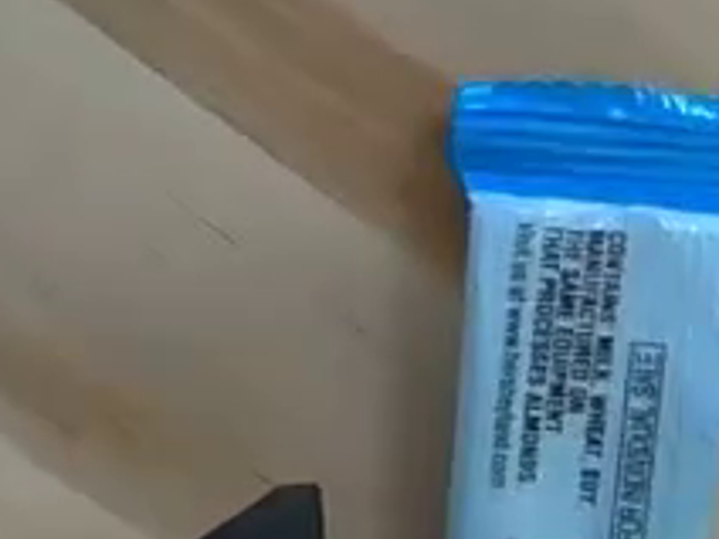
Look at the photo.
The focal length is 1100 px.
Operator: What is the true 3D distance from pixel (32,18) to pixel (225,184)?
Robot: 2.7 cm
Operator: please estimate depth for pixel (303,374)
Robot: 12.4 cm
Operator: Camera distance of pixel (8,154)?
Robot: 12.5 cm
